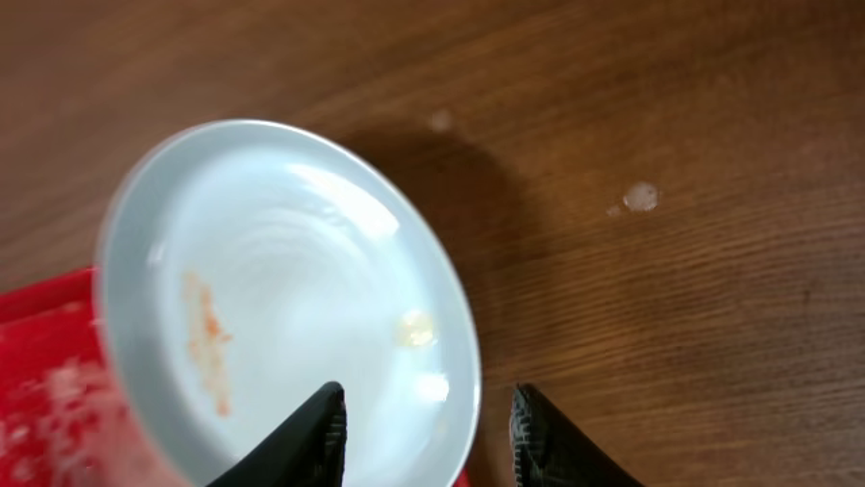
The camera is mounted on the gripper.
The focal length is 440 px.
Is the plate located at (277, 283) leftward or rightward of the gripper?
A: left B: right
A
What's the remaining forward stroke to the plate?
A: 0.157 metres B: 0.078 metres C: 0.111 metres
C
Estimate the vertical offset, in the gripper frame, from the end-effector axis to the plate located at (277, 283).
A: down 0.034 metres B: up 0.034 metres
A
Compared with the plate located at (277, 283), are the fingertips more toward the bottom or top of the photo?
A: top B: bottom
B
